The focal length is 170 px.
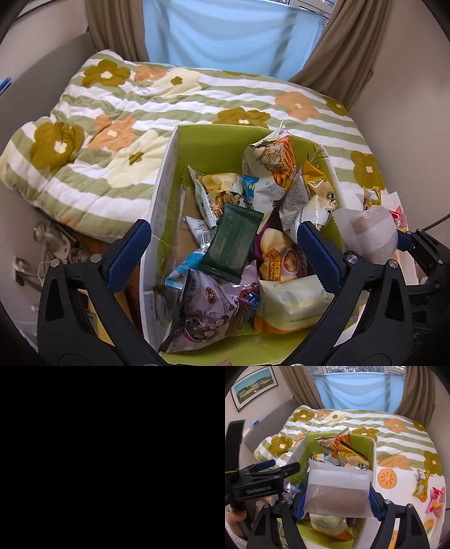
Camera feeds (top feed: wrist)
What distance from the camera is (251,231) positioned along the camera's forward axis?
0.208 m

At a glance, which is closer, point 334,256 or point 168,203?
point 334,256

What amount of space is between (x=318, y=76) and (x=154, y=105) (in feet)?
3.884

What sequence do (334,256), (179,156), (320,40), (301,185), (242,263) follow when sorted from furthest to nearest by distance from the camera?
(320,40) > (179,156) > (301,185) > (242,263) > (334,256)

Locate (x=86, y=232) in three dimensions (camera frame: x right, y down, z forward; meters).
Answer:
(-0.458, 0.197, 0.409)

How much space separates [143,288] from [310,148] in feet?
1.022

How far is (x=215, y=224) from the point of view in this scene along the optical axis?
20.8 centimetres

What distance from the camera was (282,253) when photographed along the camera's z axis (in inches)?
7.80

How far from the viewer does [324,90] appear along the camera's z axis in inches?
44.53

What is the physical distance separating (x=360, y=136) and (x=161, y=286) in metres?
1.218

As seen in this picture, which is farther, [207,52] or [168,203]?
[207,52]

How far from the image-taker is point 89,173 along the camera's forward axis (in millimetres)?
490

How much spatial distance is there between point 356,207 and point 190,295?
0.443 m

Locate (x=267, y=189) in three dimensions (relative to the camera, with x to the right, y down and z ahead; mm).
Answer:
(55, 22, 218)

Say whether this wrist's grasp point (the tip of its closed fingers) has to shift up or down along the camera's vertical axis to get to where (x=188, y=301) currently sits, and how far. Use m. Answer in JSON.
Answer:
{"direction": "down", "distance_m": 0.075}

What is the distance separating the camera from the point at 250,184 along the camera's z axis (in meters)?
0.228

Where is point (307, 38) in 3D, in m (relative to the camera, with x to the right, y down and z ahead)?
(0.645, -1.043, 0.932)

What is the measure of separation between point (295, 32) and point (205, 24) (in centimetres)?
67.4

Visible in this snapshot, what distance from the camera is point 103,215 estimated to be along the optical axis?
0.419 m

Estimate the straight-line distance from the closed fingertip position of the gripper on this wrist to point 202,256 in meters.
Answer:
0.086

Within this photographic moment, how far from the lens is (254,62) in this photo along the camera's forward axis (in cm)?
117.7

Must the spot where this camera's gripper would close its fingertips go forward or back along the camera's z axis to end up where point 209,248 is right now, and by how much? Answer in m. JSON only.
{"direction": "forward", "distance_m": 0.053}

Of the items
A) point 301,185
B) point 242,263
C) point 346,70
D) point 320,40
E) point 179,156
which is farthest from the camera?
point 346,70

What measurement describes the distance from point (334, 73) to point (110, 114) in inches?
59.09

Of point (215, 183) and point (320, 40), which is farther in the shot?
point (320, 40)

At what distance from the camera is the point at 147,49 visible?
3.302 feet

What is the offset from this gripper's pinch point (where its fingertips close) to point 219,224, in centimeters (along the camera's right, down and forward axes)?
(-0.6, 3.0, 7.7)
